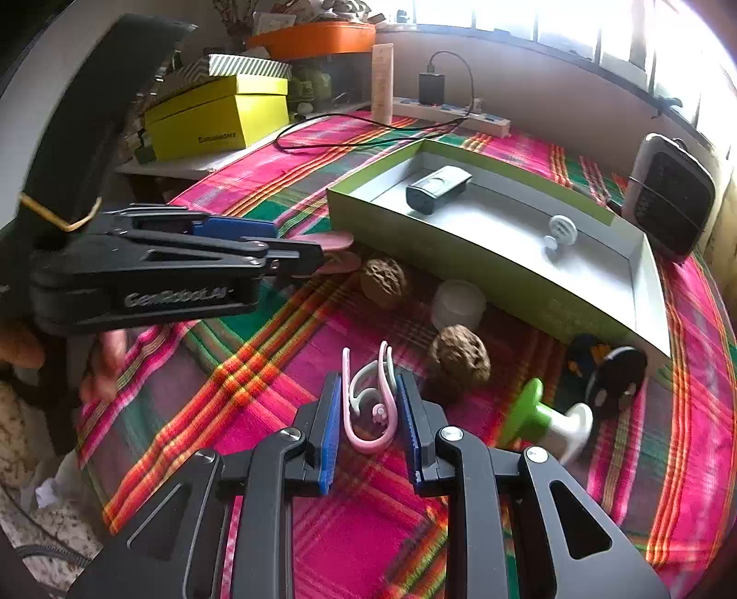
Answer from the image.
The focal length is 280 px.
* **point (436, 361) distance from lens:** 11.4 cm.
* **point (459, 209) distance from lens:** 21.6 cm.
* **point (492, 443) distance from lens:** 10.8 cm.
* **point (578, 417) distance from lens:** 8.6 cm.
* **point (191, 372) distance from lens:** 13.4 cm.
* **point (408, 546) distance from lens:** 8.2 cm.
